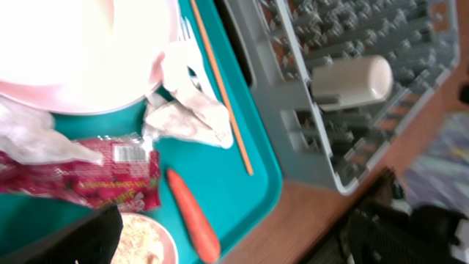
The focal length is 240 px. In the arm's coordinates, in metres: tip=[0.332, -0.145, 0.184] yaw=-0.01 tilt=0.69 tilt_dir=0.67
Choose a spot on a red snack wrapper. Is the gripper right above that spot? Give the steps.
Red snack wrapper: pixel (119, 182)
Where the gripper would land: (143, 159)
Error right in the picture ≈ -0.021 m
Error up in the picture ≈ -0.021 m
Picture right, in the arm's axes = (cos(yaw), sin(yaw)) = (cos(-0.01), sin(-0.01)) = (1.000, -0.010)
Picture up, in the arm's axes = (-sin(yaw), cos(yaw)) = (0.010, 1.000)
Move = error right · picture right + error up · picture up = -0.021 · (1.000, -0.010) + (-0.021) · (0.010, 1.000) = (-0.021, -0.021) m
Target = tip + move = (0.332, -0.145) + (-0.021, -0.021) = (0.311, -0.166) m
Length of the move = √((-0.021)² + (-0.021)²) = 0.030 m
Lined up (within 0.02 m)? 0.030 ≥ 0.02, so no
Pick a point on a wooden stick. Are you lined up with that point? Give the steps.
Wooden stick: pixel (209, 50)
Where the gripper would land: (143, 159)
Error right in the picture ≈ 0.081 m
Error up in the picture ≈ 0.125 m
Picture right, in the arm's axes = (cos(yaw), sin(yaw)) = (cos(-0.01), sin(-0.01)) = (1.000, -0.010)
Picture up, in the arm's axes = (-sin(yaw), cos(yaw)) = (0.010, 1.000)
Move = error right · picture right + error up · picture up = 0.081 · (1.000, -0.010) + 0.125 · (0.010, 1.000) = (0.082, 0.124) m
Target = tip + move = (0.332, -0.145) + (0.082, 0.124) = (0.414, -0.021) m
Length of the move = √(0.082² + 0.124²) = 0.149 m
Lined up (within 0.02 m)? 0.149 ≥ 0.02, so no
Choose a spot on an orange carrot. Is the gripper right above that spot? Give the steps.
Orange carrot: pixel (206, 243)
Where the gripper would land: (143, 159)
Error right in the picture ≈ 0.070 m
Error up in the picture ≈ -0.105 m
Picture right, in the arm's axes = (cos(yaw), sin(yaw)) = (cos(-0.01), sin(-0.01)) = (1.000, -0.010)
Picture up, in the arm's axes = (-sin(yaw), cos(yaw)) = (0.010, 1.000)
Move = error right · picture right + error up · picture up = 0.070 · (1.000, -0.010) + (-0.105) · (0.010, 1.000) = (0.069, -0.106) m
Target = tip + move = (0.332, -0.145) + (0.069, -0.106) = (0.401, -0.251) m
Length of the move = √(0.069² + (-0.106)²) = 0.126 m
Lined up (within 0.02 m)? 0.126 ≥ 0.02, so no
